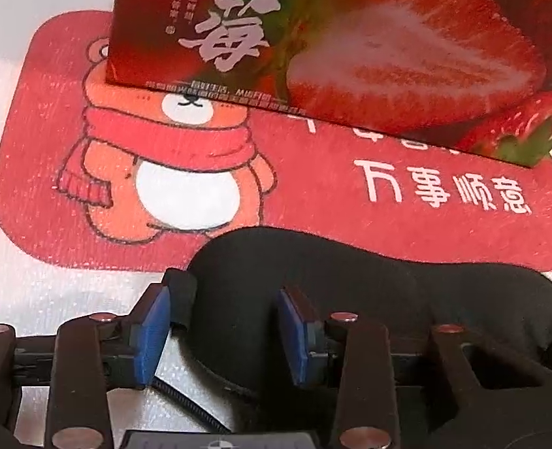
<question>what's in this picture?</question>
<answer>A black rounded object lies by the gripper fingers on a red mat with a cartoon bear and Chinese characters, with a red box showing strawberries at the top.</answer>
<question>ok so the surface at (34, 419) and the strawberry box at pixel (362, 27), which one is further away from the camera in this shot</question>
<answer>The strawberry box at pixel (362, 27).</answer>
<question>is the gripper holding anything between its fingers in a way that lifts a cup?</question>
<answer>No, there's no cup</answer>
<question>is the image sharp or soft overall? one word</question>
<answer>Soft</answer>
